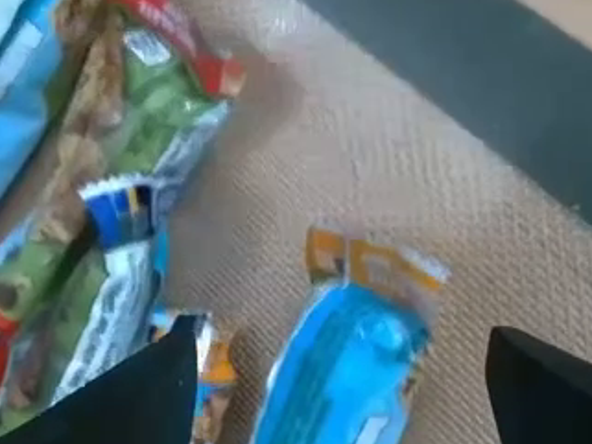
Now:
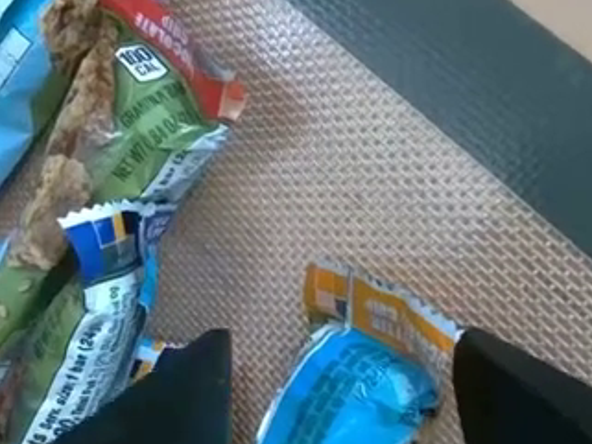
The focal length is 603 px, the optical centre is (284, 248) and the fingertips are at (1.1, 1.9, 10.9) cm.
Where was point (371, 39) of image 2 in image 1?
[362, 20]
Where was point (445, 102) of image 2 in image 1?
[433, 75]
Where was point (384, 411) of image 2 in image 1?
[381, 353]
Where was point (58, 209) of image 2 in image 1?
[76, 184]
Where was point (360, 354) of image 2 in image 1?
[358, 304]
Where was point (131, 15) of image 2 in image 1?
[135, 3]
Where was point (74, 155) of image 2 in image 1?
[88, 135]
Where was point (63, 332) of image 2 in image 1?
[86, 296]
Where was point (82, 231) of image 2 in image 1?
[99, 202]
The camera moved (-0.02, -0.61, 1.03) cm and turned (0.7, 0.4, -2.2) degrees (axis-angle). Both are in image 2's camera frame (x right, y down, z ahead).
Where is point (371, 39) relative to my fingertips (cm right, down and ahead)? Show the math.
In image 1: (362, 20)
Lens distortion: small, but there's too little parallax to triangulate reliably
Depth by eye ≈ 12.3 cm
Right of the camera = (x − centre x) × depth / focal length = (371 − 284) × 12.3 / 603 = 1.8 cm
Down from the camera = (y − centre y) × depth / focal length = (39 − 248) × 12.3 / 603 = -4.3 cm
Offset = (right, down, depth) − fingertips = (1.8, -4.3, 12.3) − (1.1, 1.9, 10.9) = (0.7, -6.2, 1.4) cm
Between the fingers? no
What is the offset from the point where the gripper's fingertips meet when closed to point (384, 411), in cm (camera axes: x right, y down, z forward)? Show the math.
In image 1: (381, 353)
Lens distortion: small
Corrected for the turn = (381, 353) rotated by (-0.7, -0.4, 2.2) degrees = (373, 364)
Parallax in y = 364 − 411 = -47 px
Pixels from centre = 364 − 248 = 116 px
Depth = (focal length × move down − pixels from centre × move ahead) / parallax = (603 × (-0.61) − 116 × 1.03) / (-47) = (-367.83 − 119.48) / (-47) = -487.31 / (-47) = 10.4 cm
Right of the camera = (x − centre x) × depth / focal length = (384 − 284) × 10.4 / 603 = 1.7 cm
Down from the camera = (y − centre y) × depth / focal length = (411 − 248) × 10.4 / 603 = 2.8 cm
Offset = (right, down, depth) − fingertips = (1.7, 2.8, 10.4) − (1.1, 1.9, 10.9) = (0.6, 0.9, -0.5) cm
Between the fingers? yes
